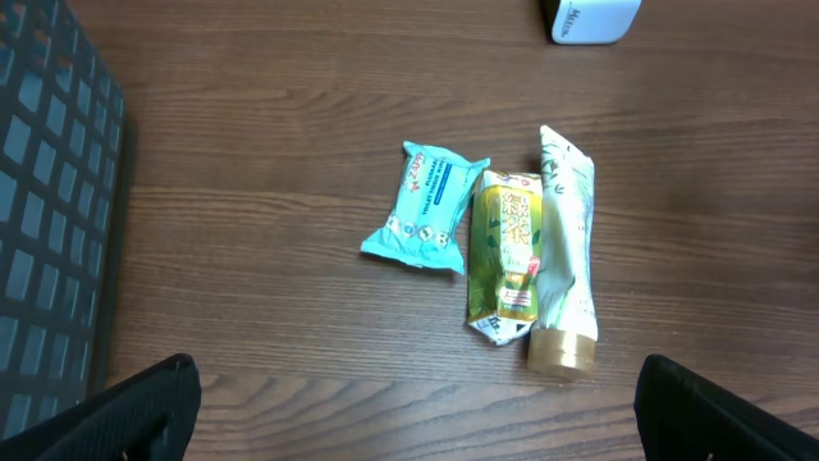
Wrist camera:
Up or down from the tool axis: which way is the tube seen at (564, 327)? Down.
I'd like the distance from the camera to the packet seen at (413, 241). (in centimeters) Approximately 34.3 centimeters.
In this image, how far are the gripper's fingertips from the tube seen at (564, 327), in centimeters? Approximately 23.9 centimeters.
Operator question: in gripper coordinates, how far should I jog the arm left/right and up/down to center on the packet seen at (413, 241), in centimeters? Right 0.2 centimeters / down 8.6 centimeters.
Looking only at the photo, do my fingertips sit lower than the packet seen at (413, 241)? Yes.
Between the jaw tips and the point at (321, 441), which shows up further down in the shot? The point at (321, 441).
